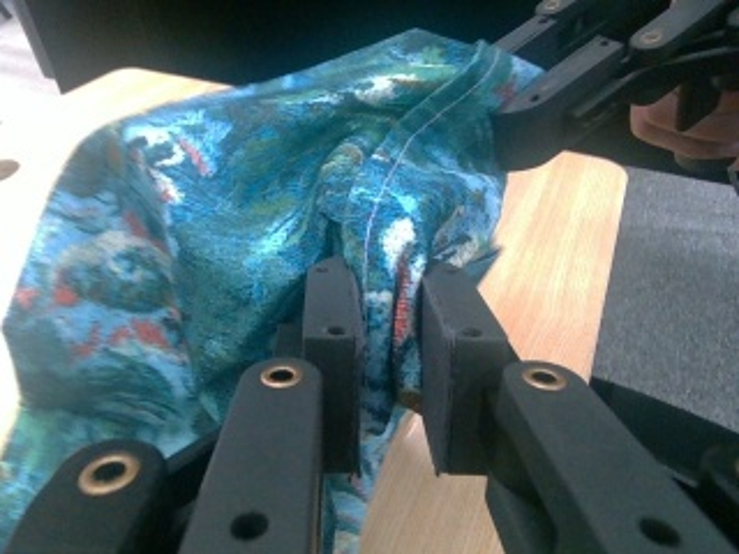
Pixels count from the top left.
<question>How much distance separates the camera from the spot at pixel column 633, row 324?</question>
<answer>The depth is 1.145 meters.</answer>
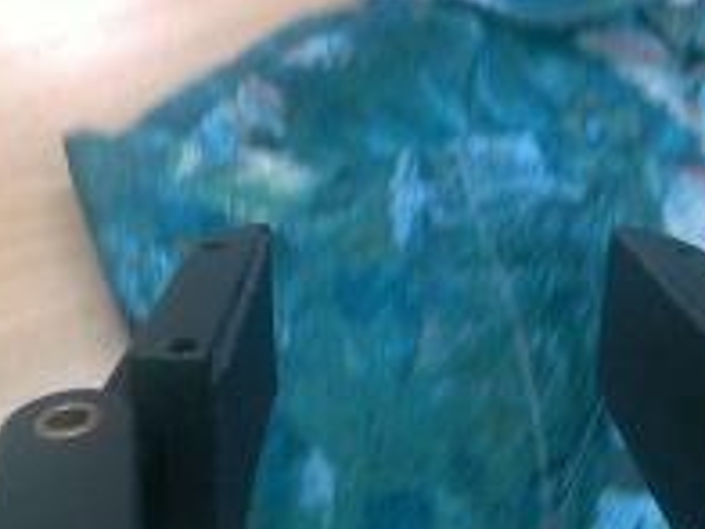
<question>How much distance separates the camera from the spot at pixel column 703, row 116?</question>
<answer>The depth is 0.219 meters.</answer>
